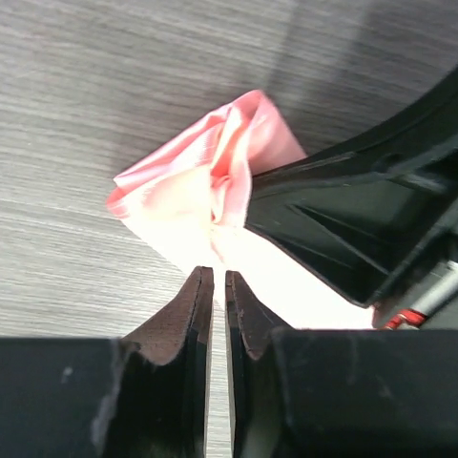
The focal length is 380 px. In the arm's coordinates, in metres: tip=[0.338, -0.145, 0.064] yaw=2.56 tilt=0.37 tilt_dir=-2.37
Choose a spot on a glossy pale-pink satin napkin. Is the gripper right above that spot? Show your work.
Glossy pale-pink satin napkin: pixel (181, 199)
Going straight down, the gripper lands at: (209, 216)
Error right in the image ~ -0.013 m
Error up in the image ~ 0.020 m
Image right, in the arm's axes = (cos(yaw), sin(yaw)) = (cos(2.56), sin(2.56)) = (-0.836, 0.549)
Image up, in the arm's axes = (-sin(yaw), cos(yaw)) = (-0.549, -0.836)
Move = error right * image right + error up * image up = -0.013 * (-0.836, 0.549) + 0.020 * (-0.549, -0.836) = (0.000, -0.024) m
Goal = tip + move = (0.338, -0.145) + (0.000, -0.024) = (0.338, -0.169) m
Length of the move = sqrt(0.000**2 + (-0.024)**2) = 0.024 m
Lined up (within 0.02 m)? 0.024 >= 0.02, so no
